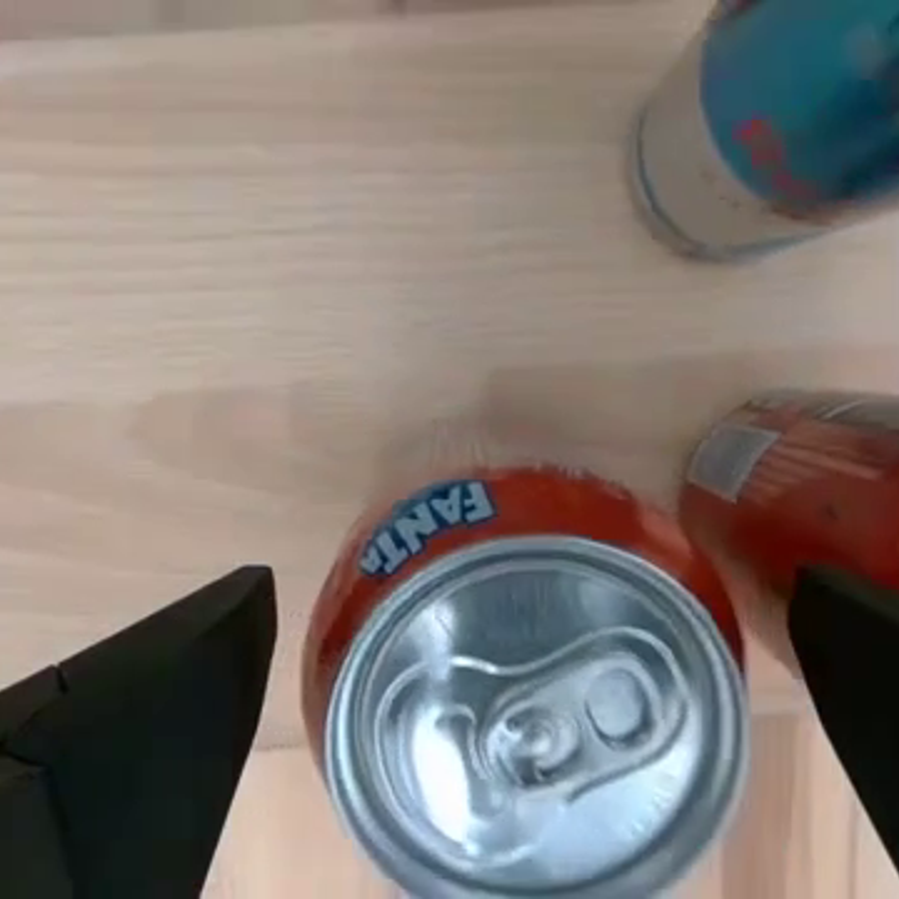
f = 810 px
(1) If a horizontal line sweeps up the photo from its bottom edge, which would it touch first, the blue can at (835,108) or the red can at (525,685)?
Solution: the red can
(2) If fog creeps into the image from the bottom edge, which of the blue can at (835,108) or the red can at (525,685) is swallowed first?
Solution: the red can
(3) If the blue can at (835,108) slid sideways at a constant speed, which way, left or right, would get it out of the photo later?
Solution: left
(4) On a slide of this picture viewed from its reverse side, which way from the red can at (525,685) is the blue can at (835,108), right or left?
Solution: left
